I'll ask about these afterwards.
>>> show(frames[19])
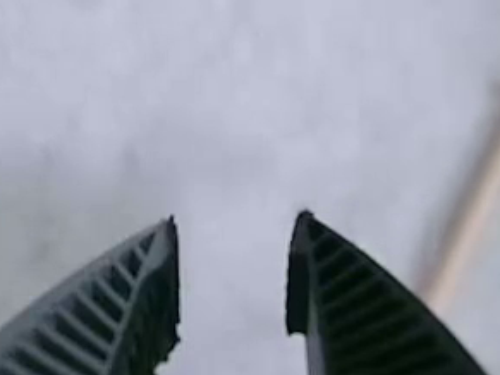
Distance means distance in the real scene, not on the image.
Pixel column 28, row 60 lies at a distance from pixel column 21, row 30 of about 0.8 cm.
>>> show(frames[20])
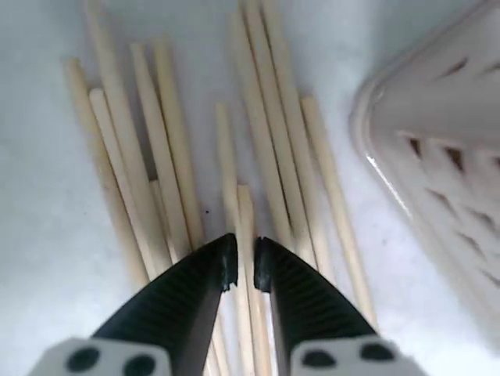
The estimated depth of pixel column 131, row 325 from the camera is 8.6 cm.
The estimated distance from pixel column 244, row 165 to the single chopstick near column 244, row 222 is 2.2 cm.
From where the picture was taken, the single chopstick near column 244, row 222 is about 13.6 cm away.
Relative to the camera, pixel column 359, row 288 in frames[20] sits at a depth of 14.4 cm.
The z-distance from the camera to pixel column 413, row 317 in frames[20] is 15.6 cm.
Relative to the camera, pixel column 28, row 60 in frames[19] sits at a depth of 18.8 cm.
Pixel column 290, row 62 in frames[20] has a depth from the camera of 12.2 cm.
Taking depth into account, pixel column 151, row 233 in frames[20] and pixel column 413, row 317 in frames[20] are 11.8 cm apart.
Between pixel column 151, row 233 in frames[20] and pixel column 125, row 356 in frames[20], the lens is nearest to pixel column 125, row 356 in frames[20].
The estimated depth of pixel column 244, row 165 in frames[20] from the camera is 13.3 cm.
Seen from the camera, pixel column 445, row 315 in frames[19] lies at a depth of 17.3 cm.
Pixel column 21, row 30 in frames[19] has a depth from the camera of 18.8 cm.
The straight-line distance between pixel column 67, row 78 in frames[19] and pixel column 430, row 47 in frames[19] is 8.6 cm.
